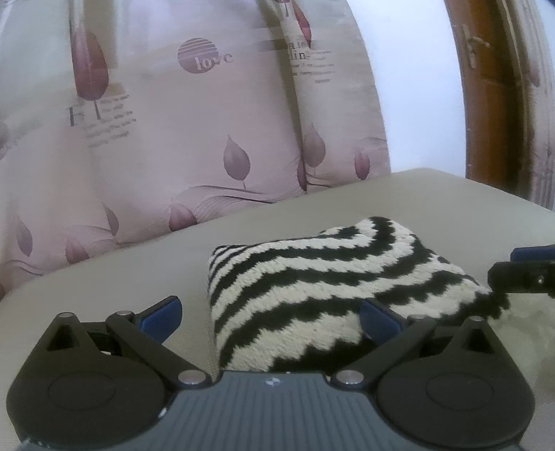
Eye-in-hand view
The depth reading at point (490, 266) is 24.6 cm.
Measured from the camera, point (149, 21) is 34.9 cm away.
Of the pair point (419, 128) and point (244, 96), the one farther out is point (419, 128).
